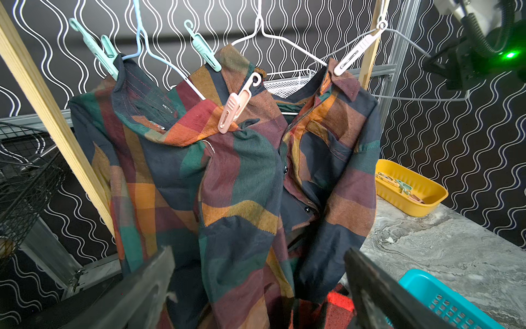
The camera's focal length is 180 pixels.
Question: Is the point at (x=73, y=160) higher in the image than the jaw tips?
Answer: yes

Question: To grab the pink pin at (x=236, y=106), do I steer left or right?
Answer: left

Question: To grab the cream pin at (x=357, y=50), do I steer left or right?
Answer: right

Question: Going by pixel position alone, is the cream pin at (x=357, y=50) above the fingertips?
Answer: yes

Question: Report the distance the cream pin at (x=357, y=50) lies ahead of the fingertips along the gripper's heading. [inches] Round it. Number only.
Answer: 8

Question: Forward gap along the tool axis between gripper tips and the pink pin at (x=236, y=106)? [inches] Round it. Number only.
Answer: 5

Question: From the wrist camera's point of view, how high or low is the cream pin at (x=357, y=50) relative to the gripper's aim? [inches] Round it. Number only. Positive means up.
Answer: 4

